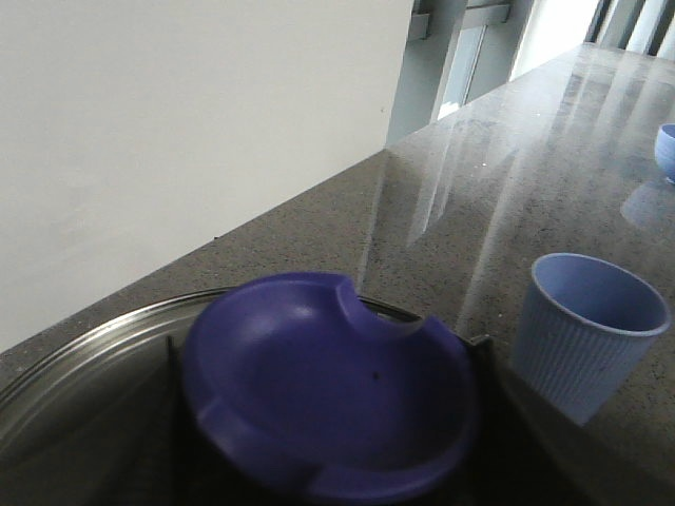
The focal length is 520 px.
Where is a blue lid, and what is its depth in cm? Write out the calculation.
Pixel: (326, 391)
Edges: (191, 328), (464, 456)
Size in the image = √((464 − 191)² + (456 − 328)²) = 302 px
True size ≈ 6.1 cm
Distance from the camera = focal length × true size / size in the image = 520 × 6.1 / 302 = 10.5 cm
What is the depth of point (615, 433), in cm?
36.9
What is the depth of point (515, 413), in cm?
8.4
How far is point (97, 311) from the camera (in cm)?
38.3
